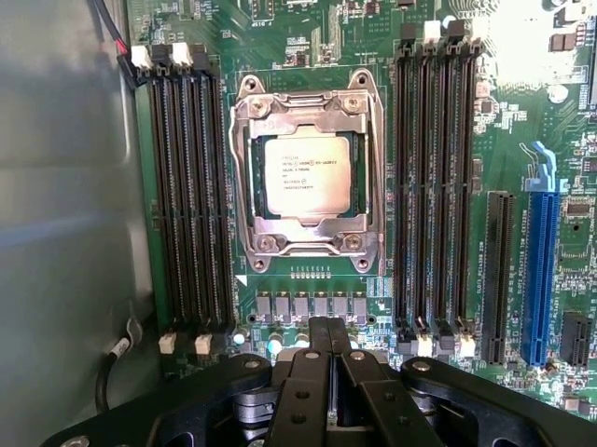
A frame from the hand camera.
Input: Camera distance of the cpu located at (308, 175)?
[A] 0.09 meters
[B] 0.80 meters
[C] 0.18 meters
[D] 0.39 meters
Output: C
Input: Camera distance of the point at (243, 72)?
[A] 0.11 meters
[B] 0.32 meters
[C] 0.56 meters
[D] 0.19 meters
Output: D
Input: Camera distance of the point at (93, 46)?
[A] 0.25 meters
[B] 0.17 meters
Output: B
Input: Camera distance of the point at (404, 356)?
[A] 0.32 meters
[B] 0.20 meters
Output: B
Input: Camera distance of the point at (64, 112)?
[A] 0.26 meters
[B] 0.15 meters
Output: B
